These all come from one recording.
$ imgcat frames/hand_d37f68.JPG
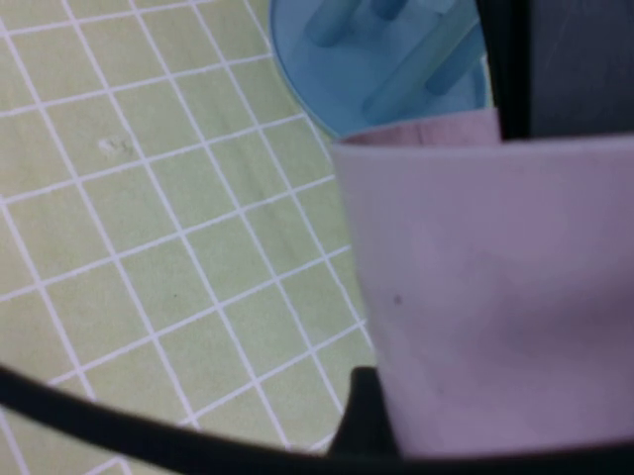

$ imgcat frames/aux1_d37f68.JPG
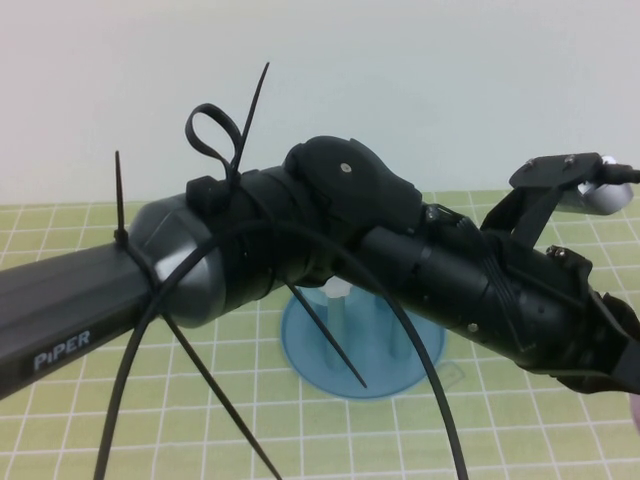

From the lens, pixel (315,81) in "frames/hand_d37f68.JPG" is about 42.8cm away.
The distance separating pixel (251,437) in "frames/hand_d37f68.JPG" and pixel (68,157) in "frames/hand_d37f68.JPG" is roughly 18.8cm.
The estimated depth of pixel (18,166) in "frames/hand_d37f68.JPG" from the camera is 32.9cm.
